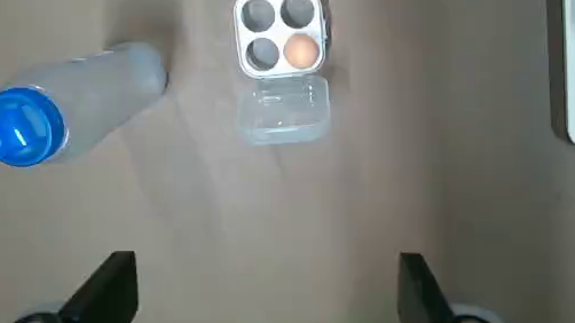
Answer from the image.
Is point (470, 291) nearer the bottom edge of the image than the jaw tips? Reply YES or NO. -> YES
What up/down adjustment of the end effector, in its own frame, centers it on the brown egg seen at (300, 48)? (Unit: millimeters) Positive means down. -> -81
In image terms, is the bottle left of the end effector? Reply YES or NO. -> YES
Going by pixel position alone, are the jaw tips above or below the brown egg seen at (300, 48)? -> below
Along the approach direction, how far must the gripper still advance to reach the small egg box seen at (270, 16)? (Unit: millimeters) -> 392
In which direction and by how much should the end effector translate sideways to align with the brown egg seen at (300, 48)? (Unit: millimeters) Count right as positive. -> 10
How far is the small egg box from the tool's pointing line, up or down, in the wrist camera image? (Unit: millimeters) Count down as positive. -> -120
